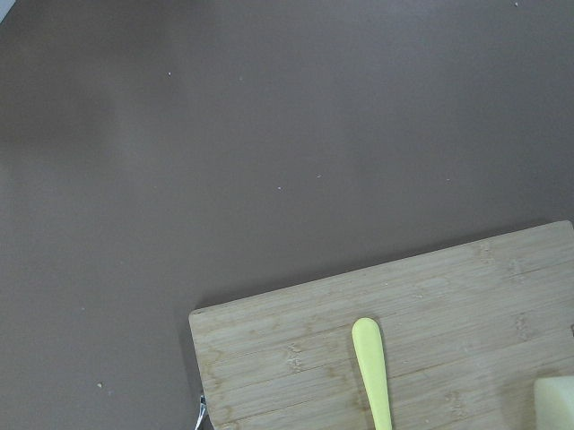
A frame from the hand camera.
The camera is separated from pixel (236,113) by 0.357 m.
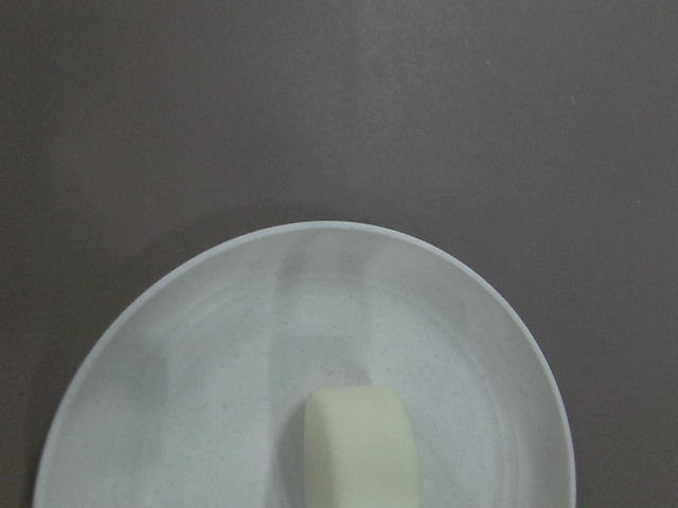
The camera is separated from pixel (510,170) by 0.259 m.
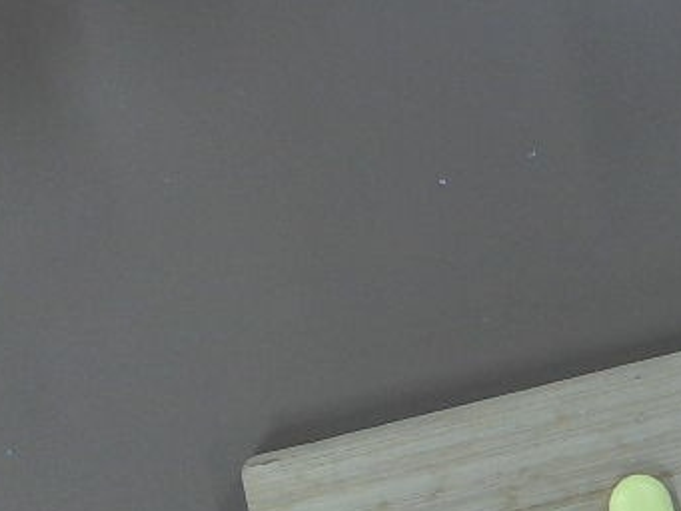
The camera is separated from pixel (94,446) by 0.340 m.
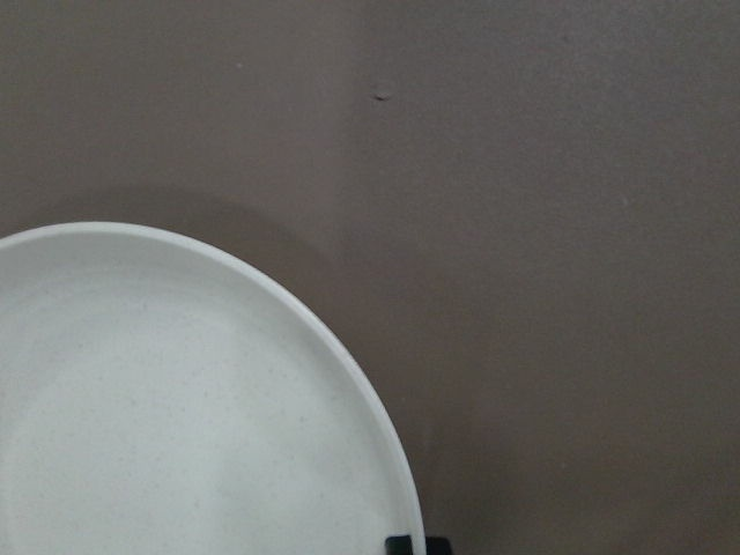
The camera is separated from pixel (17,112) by 0.184 m.
